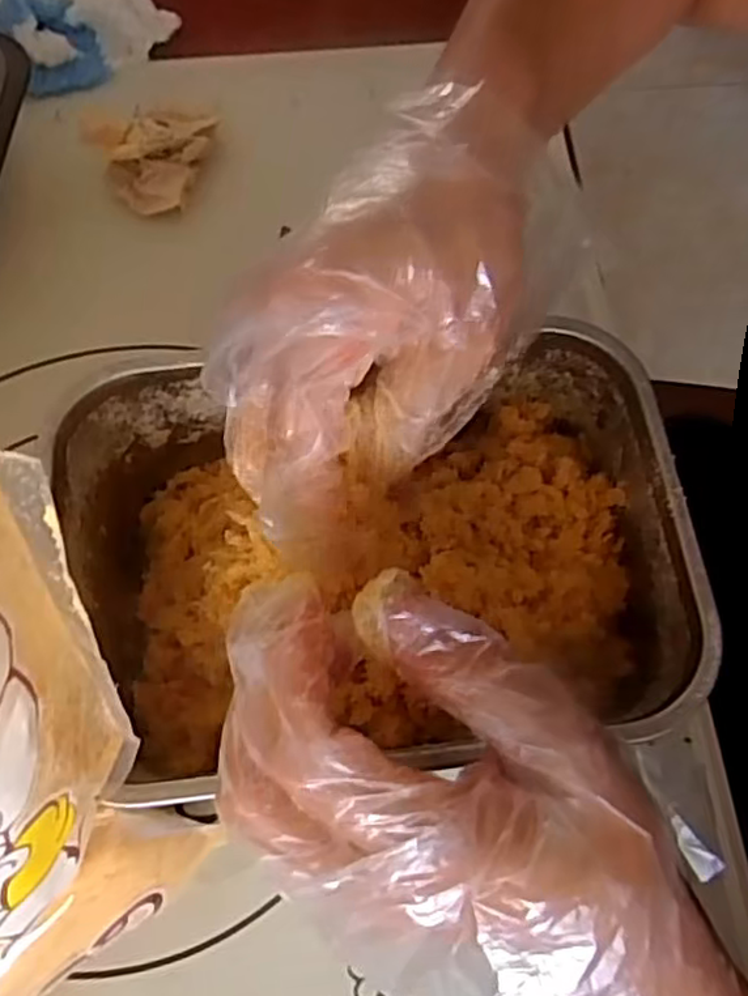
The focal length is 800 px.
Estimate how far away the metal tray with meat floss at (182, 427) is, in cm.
30.3
